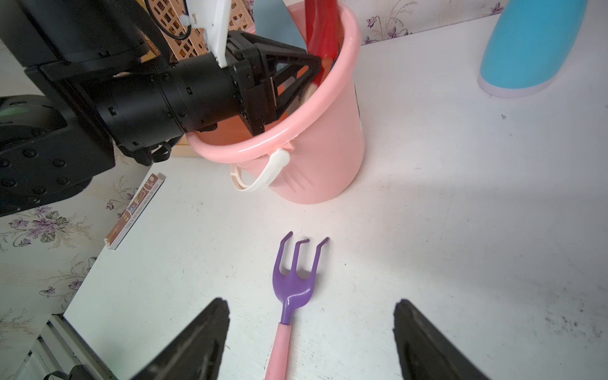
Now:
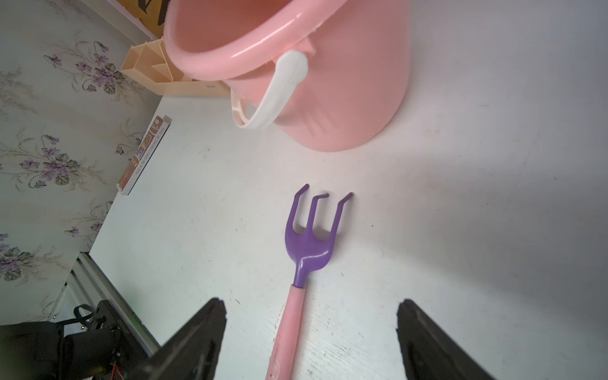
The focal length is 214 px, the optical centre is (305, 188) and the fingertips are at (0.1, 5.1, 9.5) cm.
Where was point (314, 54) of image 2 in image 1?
[294, 149]
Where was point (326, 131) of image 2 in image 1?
[305, 188]
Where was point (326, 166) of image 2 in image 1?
[305, 216]
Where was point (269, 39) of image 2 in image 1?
[265, 143]
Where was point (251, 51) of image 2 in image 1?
[253, 149]
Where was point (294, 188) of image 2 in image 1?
[280, 235]
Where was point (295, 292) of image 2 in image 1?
[282, 329]
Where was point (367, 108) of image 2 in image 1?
[334, 172]
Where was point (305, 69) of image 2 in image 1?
[288, 159]
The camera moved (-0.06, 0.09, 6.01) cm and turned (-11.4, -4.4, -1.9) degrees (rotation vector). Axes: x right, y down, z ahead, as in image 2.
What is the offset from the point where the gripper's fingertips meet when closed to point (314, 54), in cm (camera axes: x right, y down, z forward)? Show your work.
Match in image 1: (294, 149)
Lens distortion: small, but non-square pixels can throw off triangulation
Depth by eye ≈ 14.0 cm
Right of the camera ≈ 0.6 cm
Down from the camera ≈ -8.2 cm
Offset = (right, down, depth) − fingertips = (0.6, -8.2, 14.0) − (0.1, 5.1, 9.5) = (0.5, -13.3, 4.5) cm
Between the fingers? no
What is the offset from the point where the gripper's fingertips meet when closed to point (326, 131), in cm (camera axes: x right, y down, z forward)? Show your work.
Match in image 1: (305, 188)
Lens distortion: small, but non-square pixels can throw off triangulation
Depth by eye ≈ 23.7 cm
Right of the camera ≈ 2.3 cm
Down from the camera ≈ -5.9 cm
Offset = (right, down, depth) − fingertips = (2.3, -5.9, 23.7) − (0.1, 5.1, 9.5) = (2.2, -11.0, 14.2) cm
Between the fingers? no
